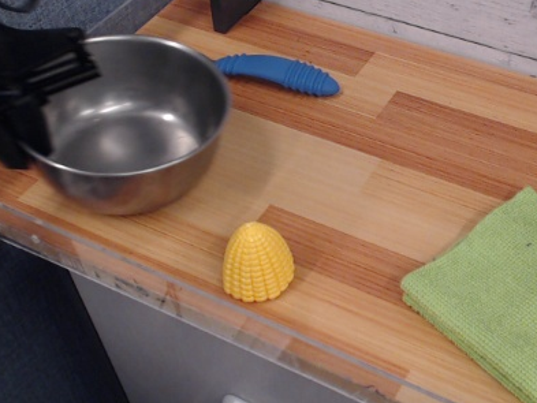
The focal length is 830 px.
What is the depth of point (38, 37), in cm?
41.5
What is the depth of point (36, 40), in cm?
41.4
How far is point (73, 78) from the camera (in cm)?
42.9
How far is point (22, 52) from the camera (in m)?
0.409
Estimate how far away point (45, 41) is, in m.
0.413
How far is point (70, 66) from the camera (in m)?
0.428
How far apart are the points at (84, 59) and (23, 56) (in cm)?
3.0
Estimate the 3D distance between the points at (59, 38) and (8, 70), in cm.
3.0
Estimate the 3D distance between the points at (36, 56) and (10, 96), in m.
0.027
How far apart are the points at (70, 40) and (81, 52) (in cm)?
1.1
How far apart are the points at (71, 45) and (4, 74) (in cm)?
3.4
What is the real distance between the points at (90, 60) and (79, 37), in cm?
1.8
